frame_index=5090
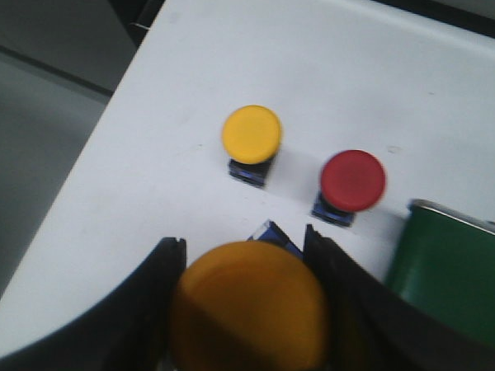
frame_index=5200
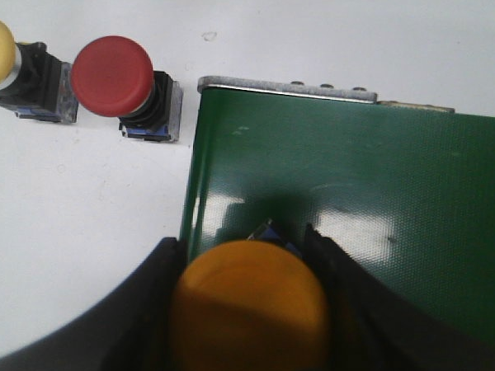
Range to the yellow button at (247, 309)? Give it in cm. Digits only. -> 10
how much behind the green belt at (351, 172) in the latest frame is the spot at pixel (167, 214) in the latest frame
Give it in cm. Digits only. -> 8
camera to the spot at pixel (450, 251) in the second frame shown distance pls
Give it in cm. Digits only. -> 17
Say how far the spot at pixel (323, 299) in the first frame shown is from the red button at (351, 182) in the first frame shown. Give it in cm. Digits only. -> 15
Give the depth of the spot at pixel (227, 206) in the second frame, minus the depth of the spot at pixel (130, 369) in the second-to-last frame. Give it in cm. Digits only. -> 11
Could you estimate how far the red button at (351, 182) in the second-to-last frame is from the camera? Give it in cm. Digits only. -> 24
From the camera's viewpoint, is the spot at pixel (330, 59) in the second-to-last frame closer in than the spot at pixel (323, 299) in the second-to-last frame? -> No
